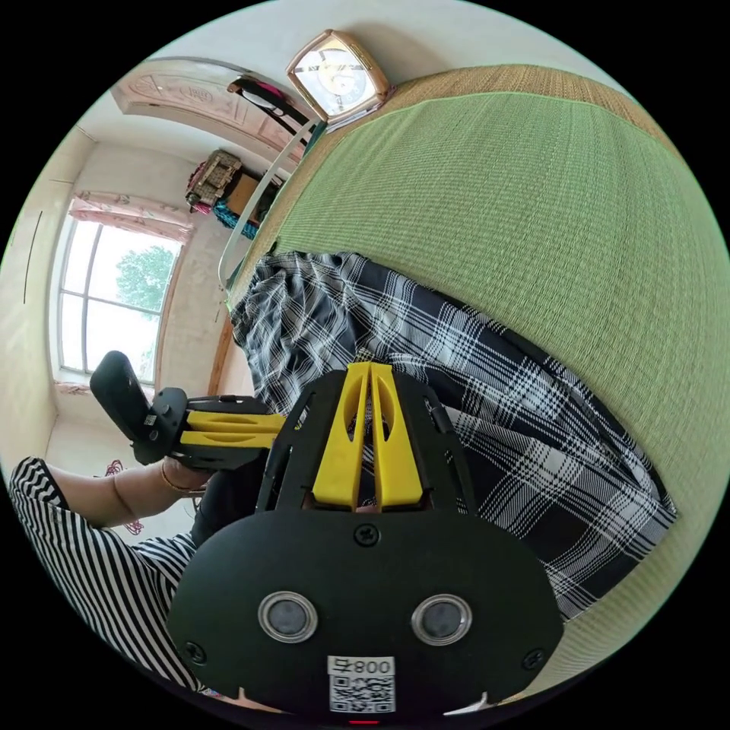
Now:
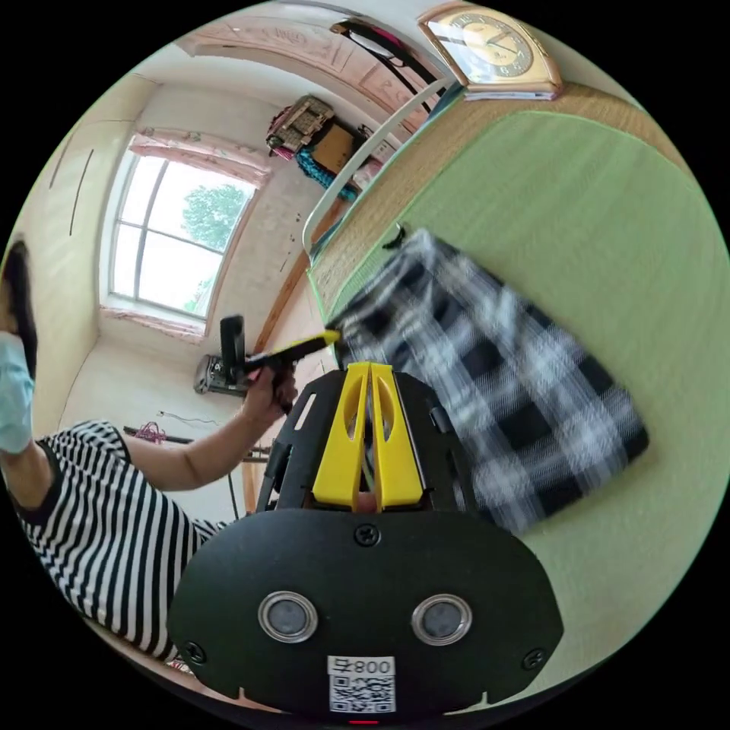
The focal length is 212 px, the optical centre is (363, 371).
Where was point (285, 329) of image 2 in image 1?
[229, 379]
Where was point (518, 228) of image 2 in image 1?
[325, 218]
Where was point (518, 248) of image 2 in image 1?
[323, 229]
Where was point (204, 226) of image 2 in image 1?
[138, 293]
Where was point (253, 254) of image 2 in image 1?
[187, 309]
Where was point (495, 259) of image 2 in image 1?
[312, 243]
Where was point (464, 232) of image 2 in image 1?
[301, 236]
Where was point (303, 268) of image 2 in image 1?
hidden
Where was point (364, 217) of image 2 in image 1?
[256, 250]
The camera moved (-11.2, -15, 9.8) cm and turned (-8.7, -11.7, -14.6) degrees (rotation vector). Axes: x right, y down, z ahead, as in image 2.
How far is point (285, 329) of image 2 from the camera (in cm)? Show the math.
In image 1: (229, 379)
Lens distortion: too large to triangulate
Depth ≈ 262.4 cm
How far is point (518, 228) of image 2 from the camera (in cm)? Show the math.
In image 1: (325, 218)
Lens distortion: too large to triangulate
Depth ≈ 17.6 cm
